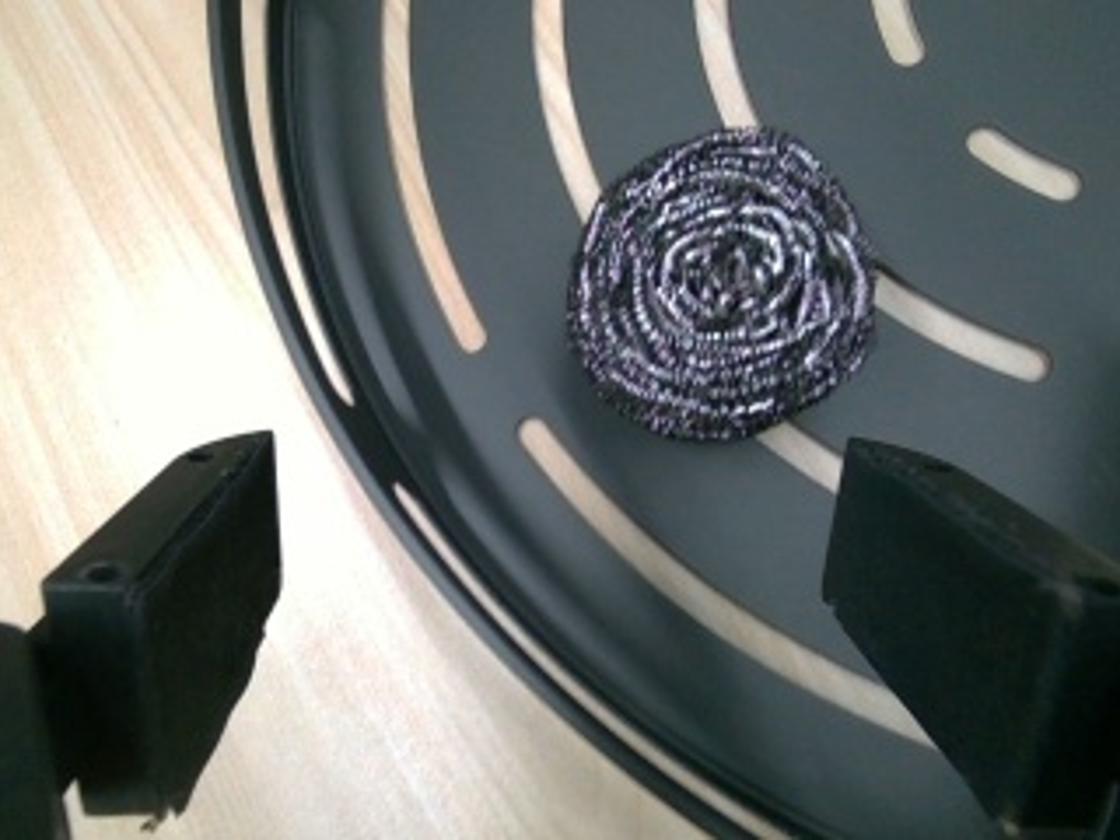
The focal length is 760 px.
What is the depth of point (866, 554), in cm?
9.2
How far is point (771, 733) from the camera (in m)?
0.166
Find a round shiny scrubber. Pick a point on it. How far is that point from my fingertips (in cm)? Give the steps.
Where the fingertips would meet: at (538, 463), depth ≈ 11.2 cm
Round shiny scrubber: at (722, 278), depth ≈ 14.1 cm
Ahead = object depth - fingertip depth = 14.1 - 11.2 = 2.9 cm
Right of the fingertips ≈ 3.6 cm
Down from the fingertips ≈ -3.3 cm
Total distance = √(ahead² + right² + down²) = √(2.9² + 3.6² + (-3.3)²) = 5.7 cm
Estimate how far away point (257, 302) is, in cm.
20.0
